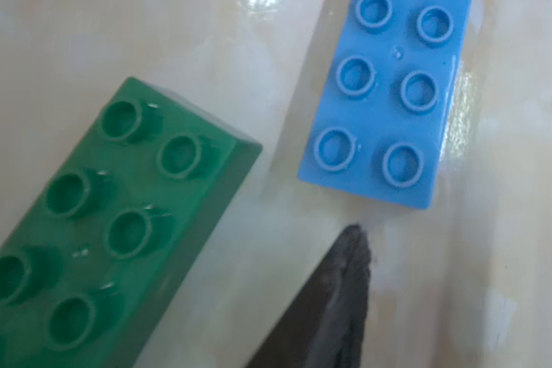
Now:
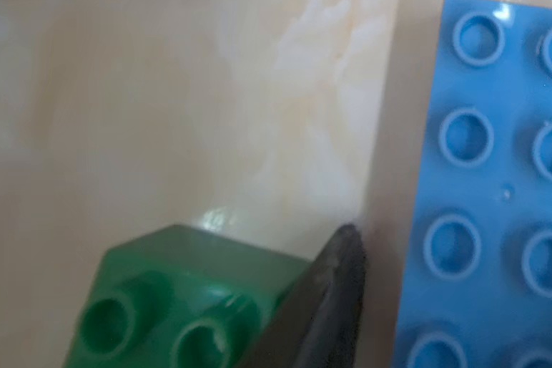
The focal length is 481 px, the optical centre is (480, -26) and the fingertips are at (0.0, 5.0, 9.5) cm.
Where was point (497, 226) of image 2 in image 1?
[388, 72]
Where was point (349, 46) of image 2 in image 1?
out of view
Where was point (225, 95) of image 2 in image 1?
out of view
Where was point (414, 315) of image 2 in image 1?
[324, 118]
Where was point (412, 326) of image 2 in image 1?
[321, 124]
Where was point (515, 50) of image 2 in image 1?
out of view
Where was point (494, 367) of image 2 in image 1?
[374, 152]
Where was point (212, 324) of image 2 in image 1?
[191, 136]
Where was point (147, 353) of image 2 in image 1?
[143, 147]
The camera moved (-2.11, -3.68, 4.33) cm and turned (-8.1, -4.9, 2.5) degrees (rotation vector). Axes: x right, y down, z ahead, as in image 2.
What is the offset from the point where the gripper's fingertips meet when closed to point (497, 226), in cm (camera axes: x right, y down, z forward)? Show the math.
Match in image 1: (388, 72)
Lens distortion: small
Corrected for the turn = (388, 72) rotated by (8.1, 4.9, -2.5) degrees = (434, 5)
Shift in y = 5 - 226 = -221 px
Pixels from centre = 5 - (-26) = 31 px
Depth = (focal length * move down - pixels from centre * move ahead) / shift = (481 * (-3.68) - 31 * 4.33) / (-221) = (-1770.08 - 134.23) / (-221) = -1904.31 / (-221) = 8.6 cm
Right of the camera ≈ 0.3 cm
Down from the camera ≈ 4.2 cm
Offset = (right, down, depth) - fingertips = (0.3, 4.2, 8.6) - (0.0, 5.0, 9.5) = (0.3, -0.8, -0.9) cm
Between the fingers? maybe
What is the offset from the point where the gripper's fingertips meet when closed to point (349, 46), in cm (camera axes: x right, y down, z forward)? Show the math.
Match in image 1: out of view, so can't triangulate
Depth ≈ 10.9 cm
Right of the camera = (x - centre x) * depth / focal length = (349 - 480) * 10.9 / 481 = -3.0 cm
Down from the camera = (y - centre y) * depth / focal length = (46 - (-26)) * 10.9 / 481 = 1.6 cm
Offset = (right, down, depth) - fingertips = (-3.0, 1.6, 10.9) - (0.0, 5.0, 9.5) = (-3.0, -3.4, 1.4) cm
Between the fingers? no
